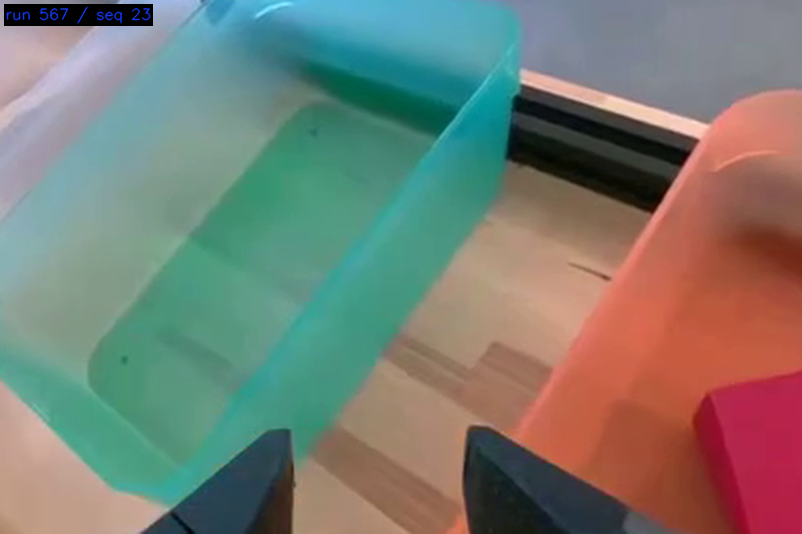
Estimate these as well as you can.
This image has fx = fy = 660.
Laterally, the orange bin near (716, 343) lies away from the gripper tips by 11.3 centimeters right.
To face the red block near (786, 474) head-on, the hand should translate 10.9 centimeters right and 3.5 centimeters down.
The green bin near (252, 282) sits 17.4 centimeters from the gripper's fingertips.
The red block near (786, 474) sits 16.8 centimeters from the camera.
